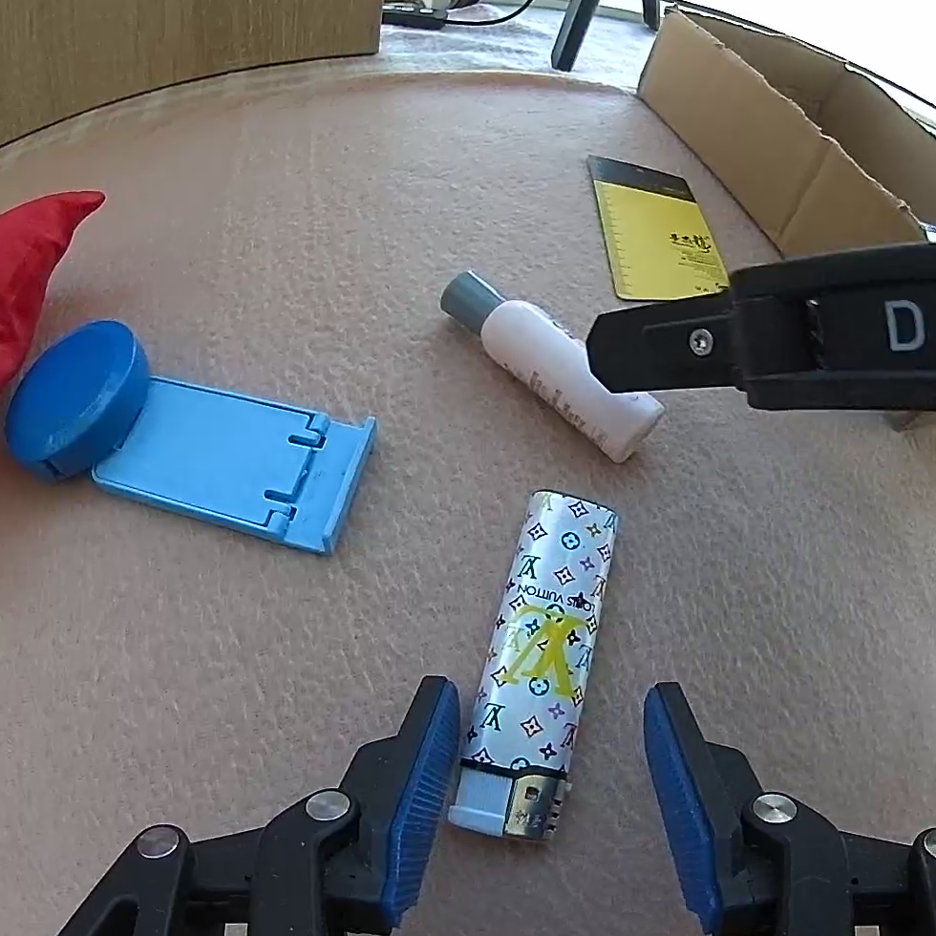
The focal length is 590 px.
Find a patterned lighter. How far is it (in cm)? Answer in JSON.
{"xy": [519, 738], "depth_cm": 12.9}
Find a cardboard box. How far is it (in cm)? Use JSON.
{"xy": [805, 139], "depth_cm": 20.5}
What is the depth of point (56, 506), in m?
0.133
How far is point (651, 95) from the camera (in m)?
0.289
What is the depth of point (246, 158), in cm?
20.7
